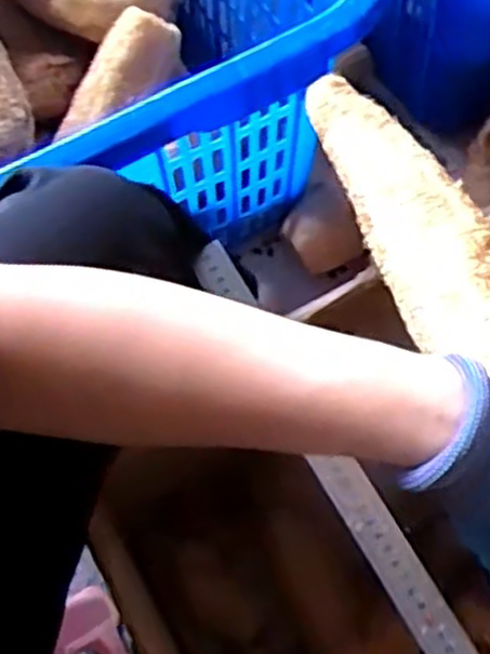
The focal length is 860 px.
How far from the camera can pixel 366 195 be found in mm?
507

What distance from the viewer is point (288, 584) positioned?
0.788 meters

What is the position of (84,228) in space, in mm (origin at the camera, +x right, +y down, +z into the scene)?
(-88, -55, 484)

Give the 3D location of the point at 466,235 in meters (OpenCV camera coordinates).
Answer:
(0.124, -0.051, 0.468)

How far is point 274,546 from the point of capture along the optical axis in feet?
2.621

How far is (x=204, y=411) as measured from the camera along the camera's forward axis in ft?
1.214

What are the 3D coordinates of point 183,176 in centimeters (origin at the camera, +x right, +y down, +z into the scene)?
(-5.2, -13.0, 73.9)

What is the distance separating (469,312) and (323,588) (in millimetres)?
416

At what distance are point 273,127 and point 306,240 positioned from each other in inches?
7.30

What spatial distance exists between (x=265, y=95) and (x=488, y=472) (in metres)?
0.354

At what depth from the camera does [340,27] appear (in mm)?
599

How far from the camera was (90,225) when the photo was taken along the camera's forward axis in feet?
1.582

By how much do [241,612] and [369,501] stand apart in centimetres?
28.6

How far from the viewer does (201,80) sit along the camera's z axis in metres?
0.592

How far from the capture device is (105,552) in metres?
0.575

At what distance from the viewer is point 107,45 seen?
842mm
